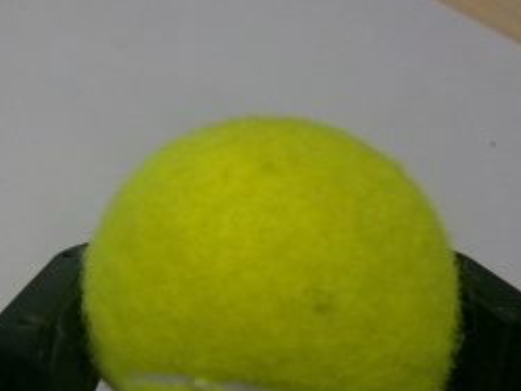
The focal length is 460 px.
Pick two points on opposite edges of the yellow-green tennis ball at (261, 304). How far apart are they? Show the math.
True span ≈ 5.8 cm
Endpoints: (84, 304), (457, 304)
Apparent span = 457 - 84 = 373 px
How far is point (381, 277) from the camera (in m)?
0.06
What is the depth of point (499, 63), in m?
0.23
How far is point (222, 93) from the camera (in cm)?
22.6
